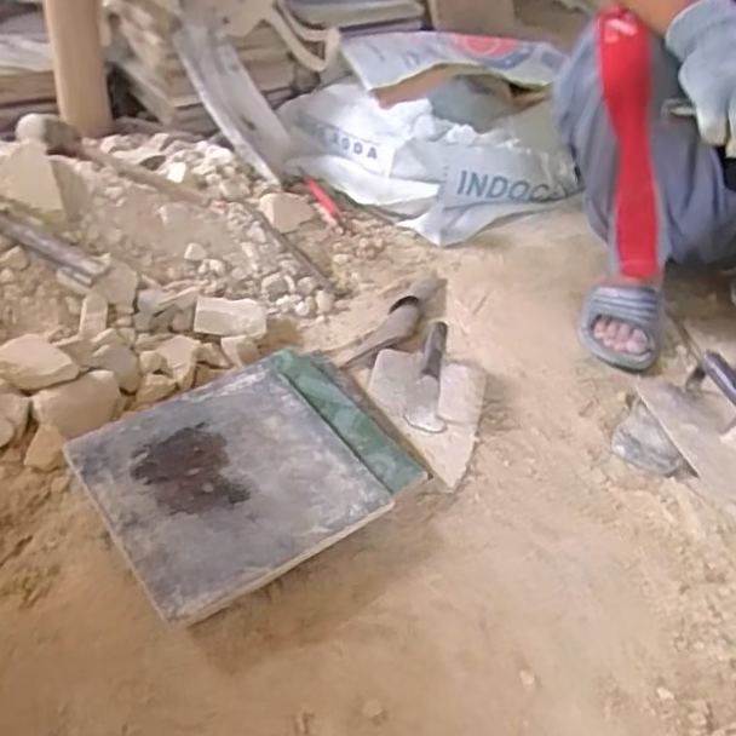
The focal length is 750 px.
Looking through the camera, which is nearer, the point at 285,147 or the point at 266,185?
the point at 266,185

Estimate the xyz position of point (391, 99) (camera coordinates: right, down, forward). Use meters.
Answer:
(0.041, -0.470, 1.315)

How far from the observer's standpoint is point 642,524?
0.790m

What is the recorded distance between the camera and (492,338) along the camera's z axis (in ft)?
3.484

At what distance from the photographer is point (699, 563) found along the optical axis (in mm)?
747

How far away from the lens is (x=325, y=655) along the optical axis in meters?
0.686

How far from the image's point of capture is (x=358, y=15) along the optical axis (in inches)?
60.84

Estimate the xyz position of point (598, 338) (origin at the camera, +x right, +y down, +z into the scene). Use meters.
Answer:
(0.319, -0.041, 1.037)

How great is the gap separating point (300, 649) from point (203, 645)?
8.9 cm

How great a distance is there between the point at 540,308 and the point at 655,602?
1.694 ft

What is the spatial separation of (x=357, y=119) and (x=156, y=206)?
41.8cm

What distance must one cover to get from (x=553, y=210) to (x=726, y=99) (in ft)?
2.276

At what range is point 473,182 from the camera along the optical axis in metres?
1.304

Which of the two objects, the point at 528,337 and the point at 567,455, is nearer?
the point at 567,455

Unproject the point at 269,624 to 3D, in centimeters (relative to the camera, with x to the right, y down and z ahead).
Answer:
(-9.3, 24.1, 70.7)

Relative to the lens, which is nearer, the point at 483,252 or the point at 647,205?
the point at 647,205

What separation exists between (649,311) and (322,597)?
60.1 centimetres

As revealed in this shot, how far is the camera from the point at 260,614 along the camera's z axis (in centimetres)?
71.6

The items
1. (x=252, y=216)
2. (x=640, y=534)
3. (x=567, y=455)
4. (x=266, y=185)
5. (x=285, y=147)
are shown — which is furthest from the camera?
(x=285, y=147)

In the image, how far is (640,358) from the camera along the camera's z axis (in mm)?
1010

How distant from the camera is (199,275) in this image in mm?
1054

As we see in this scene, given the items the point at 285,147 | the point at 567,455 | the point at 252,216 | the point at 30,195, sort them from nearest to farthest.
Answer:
the point at 567,455, the point at 30,195, the point at 252,216, the point at 285,147

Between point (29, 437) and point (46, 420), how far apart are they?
26 millimetres
